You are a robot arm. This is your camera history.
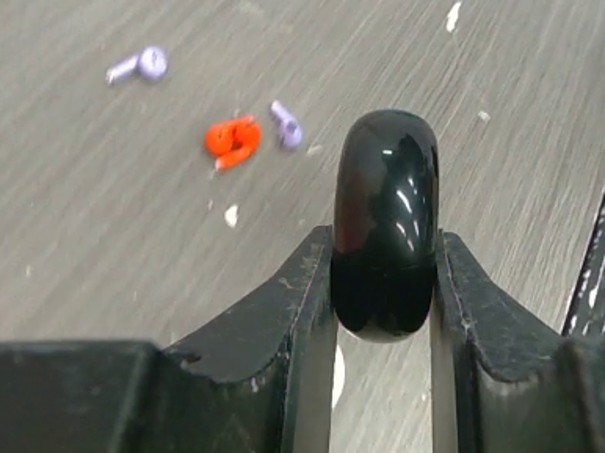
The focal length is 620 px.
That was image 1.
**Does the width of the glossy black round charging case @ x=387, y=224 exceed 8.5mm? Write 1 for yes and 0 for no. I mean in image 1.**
1

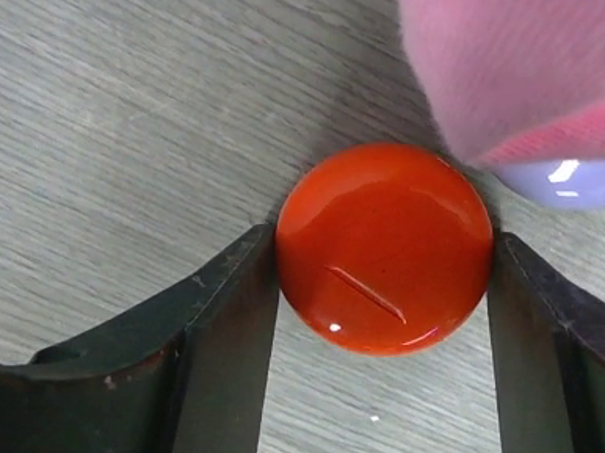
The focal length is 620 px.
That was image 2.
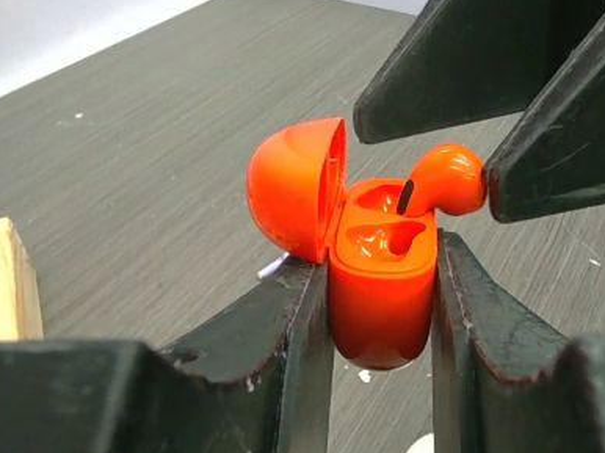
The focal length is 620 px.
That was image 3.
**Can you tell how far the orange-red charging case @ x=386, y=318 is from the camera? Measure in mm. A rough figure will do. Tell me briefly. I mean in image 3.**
Roughly 109mm from the viewpoint.

